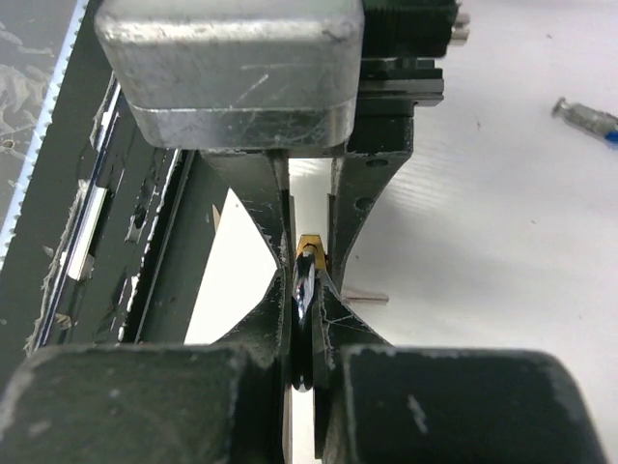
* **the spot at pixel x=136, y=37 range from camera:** 0.054 m
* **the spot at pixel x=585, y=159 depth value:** 0.218 m
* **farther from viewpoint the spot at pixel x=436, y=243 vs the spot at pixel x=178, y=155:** the spot at pixel x=178, y=155
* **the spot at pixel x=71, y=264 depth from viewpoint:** 0.274 m
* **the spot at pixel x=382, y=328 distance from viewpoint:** 0.231 m
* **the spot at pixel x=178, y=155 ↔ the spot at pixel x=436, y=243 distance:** 0.187 m
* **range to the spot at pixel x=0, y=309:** 0.281 m
